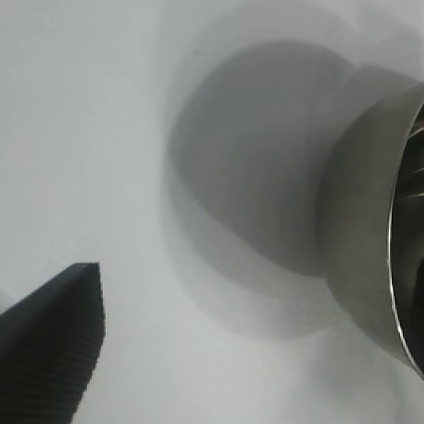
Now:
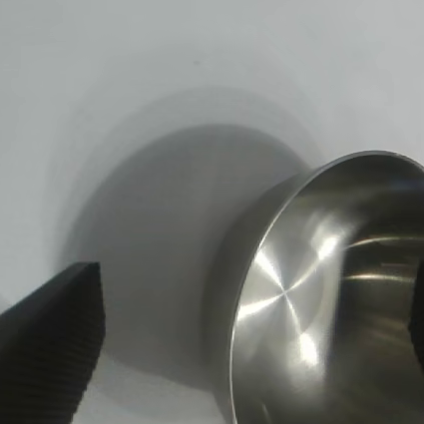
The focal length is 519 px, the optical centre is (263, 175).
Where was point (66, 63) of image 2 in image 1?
[62, 51]
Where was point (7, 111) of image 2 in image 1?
[3, 100]
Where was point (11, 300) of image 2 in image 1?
[8, 291]
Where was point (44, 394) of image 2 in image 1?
on the gripper
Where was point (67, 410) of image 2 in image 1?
on the gripper
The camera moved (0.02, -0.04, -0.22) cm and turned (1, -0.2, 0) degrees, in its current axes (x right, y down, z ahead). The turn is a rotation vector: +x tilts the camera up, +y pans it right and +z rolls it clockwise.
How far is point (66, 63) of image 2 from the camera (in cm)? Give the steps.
Match in image 1: (62, 51)
Lens distortion: small
Corrected for the turn = (62, 51) rotated by (-1, 0.2, 0) degrees = (65, 61)
Disparity in y = 61 - 63 = -2 px, too small to triangulate
Estimated depth ≈ 29.7 cm
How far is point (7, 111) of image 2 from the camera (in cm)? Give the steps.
Match in image 1: (3, 100)
Lens distortion: small
Corrected for the turn = (3, 100) rotated by (-1, 0.2, 0) degrees = (6, 109)
Disparity in y = 109 - 111 = -2 px, too small to triangulate
Estimated depth ≈ 27.9 cm
